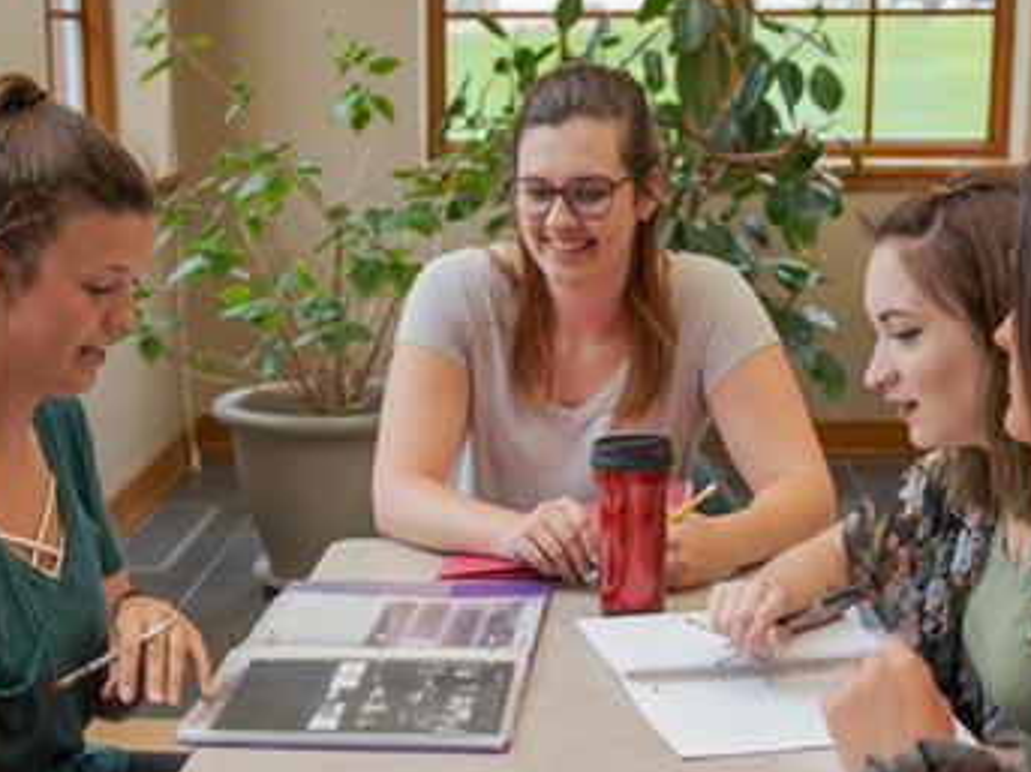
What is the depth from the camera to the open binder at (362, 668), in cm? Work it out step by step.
Opposite edges: (177, 739), (550, 598)
True size across the line of sight ≈ 35.8 cm
Apparent size = √((550 - 177)² + (739 - 598)²) = 399 px
Focal length ≈ 2200 px
Depth = focal length · true size / apparent size = 2200 · 35.8 / 399 = 197.4 cm
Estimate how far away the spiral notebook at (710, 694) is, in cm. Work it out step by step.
Opposite edges: (578, 630), (878, 643)
True size across the line of sight ≈ 26.7 cm
Apparent size = √((878 - 578)² + (643 - 630)²) = 300 px
Depth = focal length · true size / apparent size = 2200 · 26.7 / 300 = 195.8 cm
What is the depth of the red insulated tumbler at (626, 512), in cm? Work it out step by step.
Opposite edges: (631, 432), (631, 614)
True size across the line of sight ≈ 18.0 cm
Apparent size = 614 - 432 = 182 px
Depth = focal length · true size / apparent size = 2200 · 18.0 / 182 = 217.6 cm
